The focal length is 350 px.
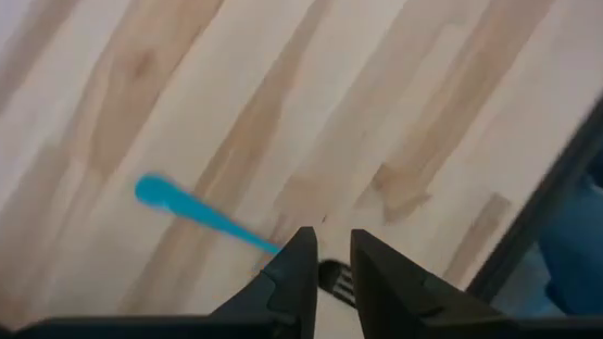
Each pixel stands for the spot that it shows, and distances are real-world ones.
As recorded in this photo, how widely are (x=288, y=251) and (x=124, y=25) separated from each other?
186 mm

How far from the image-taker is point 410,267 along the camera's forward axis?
7.6 centimetres

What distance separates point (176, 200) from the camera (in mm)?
216

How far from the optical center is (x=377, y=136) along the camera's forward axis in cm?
22.1

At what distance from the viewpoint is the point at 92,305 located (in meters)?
0.218

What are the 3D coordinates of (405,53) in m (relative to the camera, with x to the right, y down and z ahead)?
(0.064, -0.071, 0.217)

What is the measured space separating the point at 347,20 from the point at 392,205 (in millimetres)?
118

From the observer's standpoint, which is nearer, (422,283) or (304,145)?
(422,283)

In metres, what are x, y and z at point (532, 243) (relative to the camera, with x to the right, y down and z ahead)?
(0.154, 0.049, 0.230)

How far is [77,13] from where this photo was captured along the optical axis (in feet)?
0.663

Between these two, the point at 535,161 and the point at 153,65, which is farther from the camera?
the point at 535,161

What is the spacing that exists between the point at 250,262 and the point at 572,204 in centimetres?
21.7

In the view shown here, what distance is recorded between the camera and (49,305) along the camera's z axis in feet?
0.707

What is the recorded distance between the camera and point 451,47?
0.718 ft

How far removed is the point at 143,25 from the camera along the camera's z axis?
205 millimetres

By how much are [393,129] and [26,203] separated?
0.228m

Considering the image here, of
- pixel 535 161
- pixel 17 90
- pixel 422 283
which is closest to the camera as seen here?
pixel 422 283
